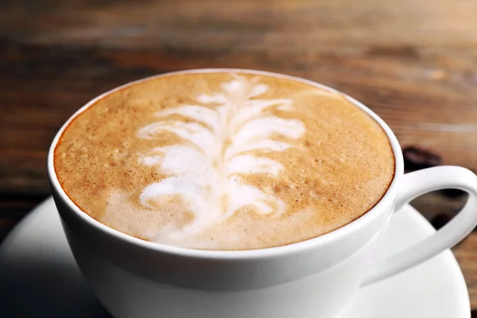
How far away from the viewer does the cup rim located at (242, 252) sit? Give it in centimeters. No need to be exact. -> around 20 cm
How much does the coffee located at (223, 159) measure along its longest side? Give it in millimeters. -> around 90 mm
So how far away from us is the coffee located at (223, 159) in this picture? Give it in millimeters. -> around 236 mm
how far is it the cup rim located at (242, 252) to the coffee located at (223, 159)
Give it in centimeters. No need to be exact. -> around 4 cm
